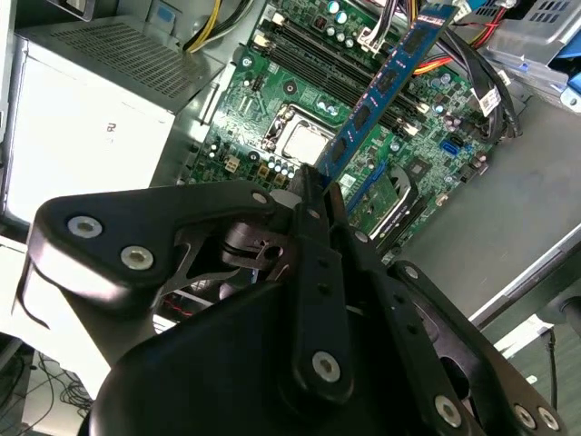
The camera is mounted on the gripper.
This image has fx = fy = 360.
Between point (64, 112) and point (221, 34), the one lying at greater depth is point (221, 34).
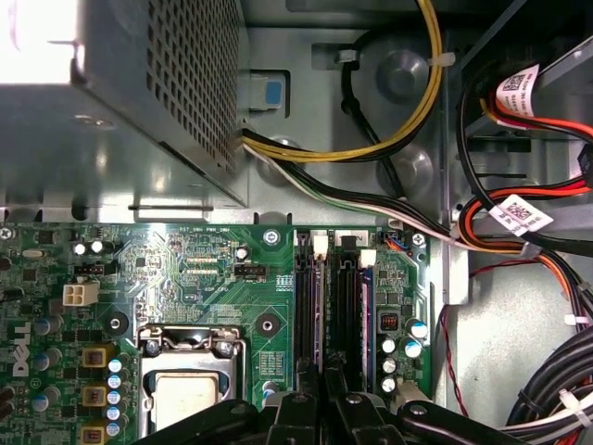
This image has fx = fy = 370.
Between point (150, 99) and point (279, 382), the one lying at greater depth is point (279, 382).
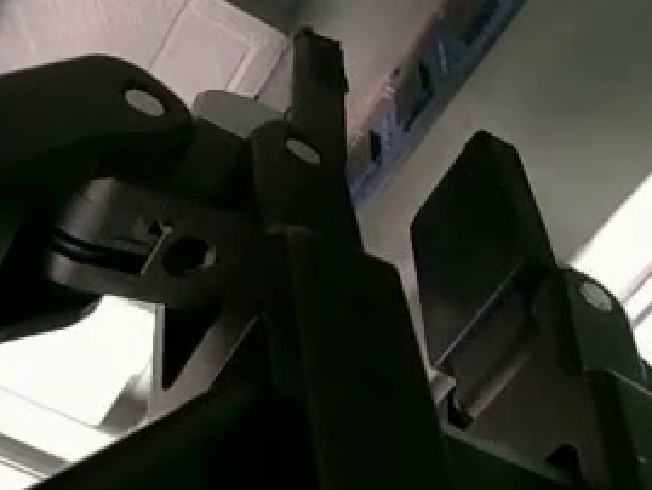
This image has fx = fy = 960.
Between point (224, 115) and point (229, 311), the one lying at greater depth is point (224, 115).
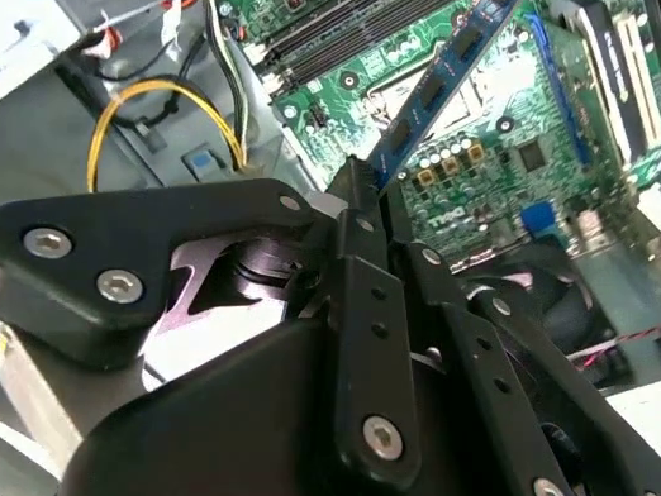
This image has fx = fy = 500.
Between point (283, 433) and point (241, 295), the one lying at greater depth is point (241, 295).
